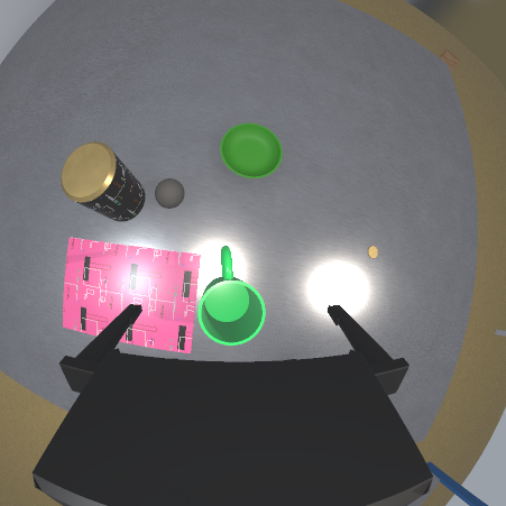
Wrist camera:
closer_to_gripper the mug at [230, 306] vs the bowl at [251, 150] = mug
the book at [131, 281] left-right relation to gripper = left
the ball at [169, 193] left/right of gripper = left
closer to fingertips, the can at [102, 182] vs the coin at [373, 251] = can
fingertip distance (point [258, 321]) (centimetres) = 12.6
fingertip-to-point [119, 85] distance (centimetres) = 43.0
